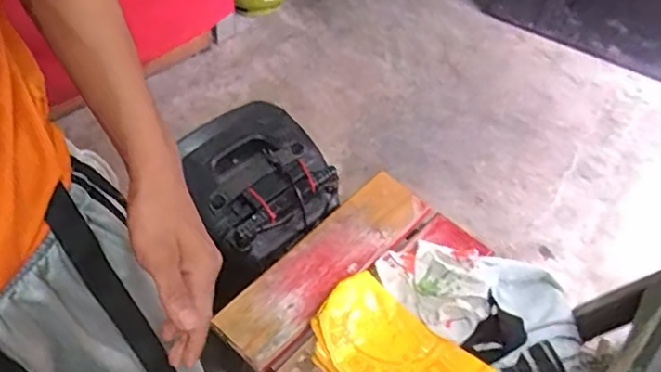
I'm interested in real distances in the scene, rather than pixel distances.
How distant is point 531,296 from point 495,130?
836mm

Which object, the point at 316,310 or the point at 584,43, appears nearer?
the point at 316,310

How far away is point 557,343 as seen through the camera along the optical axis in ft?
2.653

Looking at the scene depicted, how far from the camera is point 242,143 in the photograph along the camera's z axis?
101.6 centimetres

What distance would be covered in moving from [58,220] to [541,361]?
65.8 centimetres

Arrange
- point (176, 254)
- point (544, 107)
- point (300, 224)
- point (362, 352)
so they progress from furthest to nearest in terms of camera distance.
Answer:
point (544, 107), point (300, 224), point (362, 352), point (176, 254)

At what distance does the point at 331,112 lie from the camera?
1.696 m

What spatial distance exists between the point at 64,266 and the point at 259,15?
1.629m

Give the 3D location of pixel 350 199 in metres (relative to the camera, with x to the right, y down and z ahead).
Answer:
(0.032, 0.026, 1.020)

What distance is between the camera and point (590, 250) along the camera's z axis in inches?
58.11

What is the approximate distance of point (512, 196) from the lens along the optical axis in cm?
154.2

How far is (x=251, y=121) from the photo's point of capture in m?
1.040

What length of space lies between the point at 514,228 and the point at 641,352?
82.6 centimetres

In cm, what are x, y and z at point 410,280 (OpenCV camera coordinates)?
(12.2, 14.7, 90.5)

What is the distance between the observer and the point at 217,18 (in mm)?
1754

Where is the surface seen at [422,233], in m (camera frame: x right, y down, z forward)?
(0.149, 0.079, 0.974)

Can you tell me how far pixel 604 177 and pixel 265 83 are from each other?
37.79 inches

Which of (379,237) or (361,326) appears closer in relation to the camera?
(361,326)

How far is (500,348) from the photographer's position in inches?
31.93

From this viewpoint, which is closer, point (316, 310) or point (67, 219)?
point (67, 219)

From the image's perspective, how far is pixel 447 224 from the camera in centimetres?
98.1

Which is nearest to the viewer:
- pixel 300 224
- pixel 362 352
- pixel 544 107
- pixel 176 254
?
pixel 176 254

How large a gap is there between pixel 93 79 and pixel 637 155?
152.4 centimetres
